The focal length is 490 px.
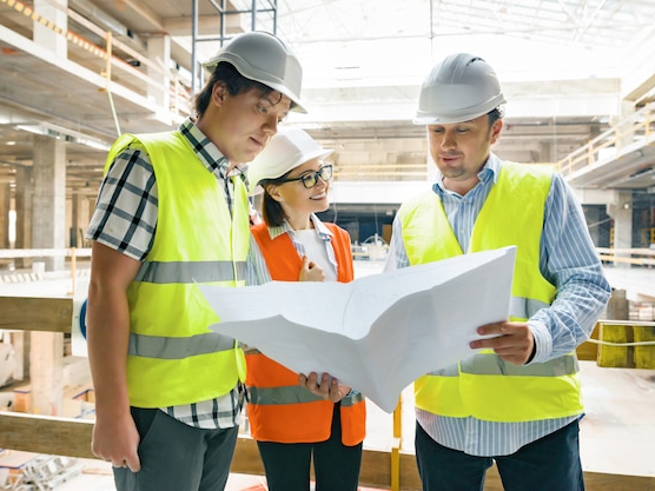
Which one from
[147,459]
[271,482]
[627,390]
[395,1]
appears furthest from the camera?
[627,390]

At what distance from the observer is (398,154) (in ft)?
35.5

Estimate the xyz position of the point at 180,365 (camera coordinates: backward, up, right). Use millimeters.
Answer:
(-1018, -250, -305)

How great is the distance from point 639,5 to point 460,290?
1102 cm

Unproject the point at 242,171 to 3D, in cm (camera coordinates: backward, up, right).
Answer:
(-129, 20, -23)

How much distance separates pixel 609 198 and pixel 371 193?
41.5 ft

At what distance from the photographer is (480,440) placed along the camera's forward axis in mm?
1102

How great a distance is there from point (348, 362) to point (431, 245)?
0.49 m

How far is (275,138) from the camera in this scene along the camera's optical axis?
64.0 inches

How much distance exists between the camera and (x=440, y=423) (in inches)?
45.9

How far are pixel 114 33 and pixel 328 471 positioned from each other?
1015 centimetres

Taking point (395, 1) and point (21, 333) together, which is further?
point (21, 333)

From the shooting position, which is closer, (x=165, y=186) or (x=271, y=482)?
(x=165, y=186)

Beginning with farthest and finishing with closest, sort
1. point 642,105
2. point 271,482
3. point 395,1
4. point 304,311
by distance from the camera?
1. point 642,105
2. point 395,1
3. point 271,482
4. point 304,311

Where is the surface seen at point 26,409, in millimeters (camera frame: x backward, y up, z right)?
(-9706, -3237, -5949)

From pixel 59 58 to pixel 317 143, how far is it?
19.7ft

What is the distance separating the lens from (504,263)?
720mm

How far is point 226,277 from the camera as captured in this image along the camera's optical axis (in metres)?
1.12

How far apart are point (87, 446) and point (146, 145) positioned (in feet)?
4.33

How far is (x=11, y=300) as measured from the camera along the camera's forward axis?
5.87 ft

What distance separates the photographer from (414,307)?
0.73 meters

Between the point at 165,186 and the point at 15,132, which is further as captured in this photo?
the point at 15,132

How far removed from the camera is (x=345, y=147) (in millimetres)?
9441
